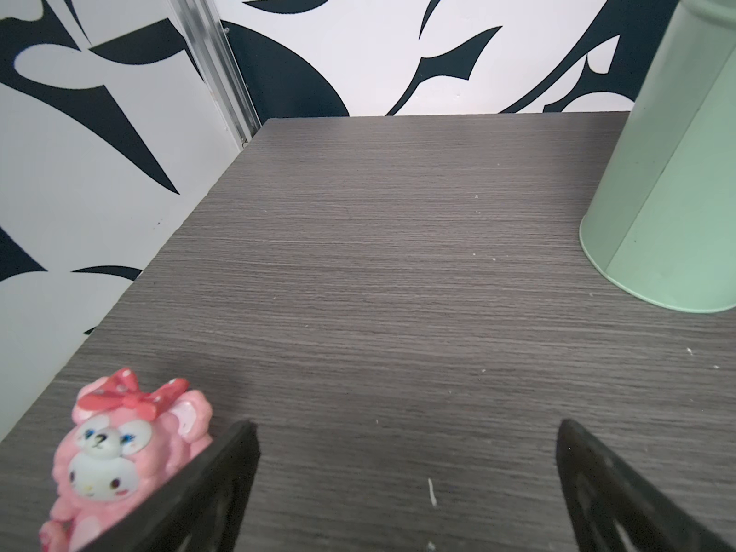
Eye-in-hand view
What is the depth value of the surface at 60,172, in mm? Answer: 292 millimeters
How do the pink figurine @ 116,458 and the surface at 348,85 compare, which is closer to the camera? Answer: the pink figurine @ 116,458
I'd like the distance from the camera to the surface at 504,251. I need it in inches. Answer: 8.5 inches
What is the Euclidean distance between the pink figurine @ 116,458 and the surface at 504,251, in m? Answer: 0.232 meters
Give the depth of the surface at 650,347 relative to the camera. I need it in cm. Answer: 15.8 centimeters
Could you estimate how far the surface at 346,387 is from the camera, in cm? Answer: 17.2 centimeters
